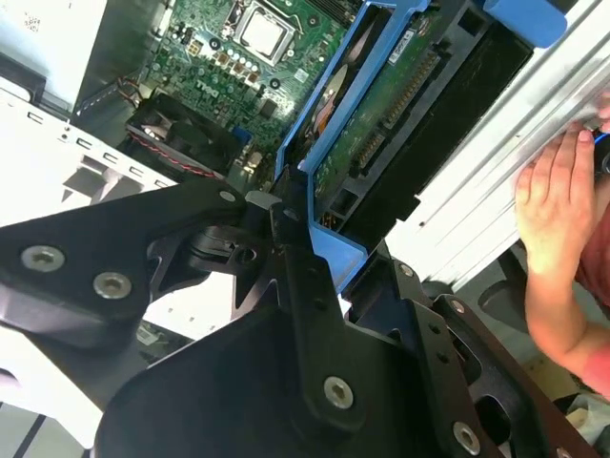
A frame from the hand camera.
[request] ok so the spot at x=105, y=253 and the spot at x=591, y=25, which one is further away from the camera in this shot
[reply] spot at x=591, y=25
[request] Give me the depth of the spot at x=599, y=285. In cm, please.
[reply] 63.5
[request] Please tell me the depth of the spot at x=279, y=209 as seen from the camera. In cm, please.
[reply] 12.2
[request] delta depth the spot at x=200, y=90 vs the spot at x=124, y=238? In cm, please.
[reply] 34.7
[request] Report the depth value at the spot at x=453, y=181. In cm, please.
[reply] 50.8
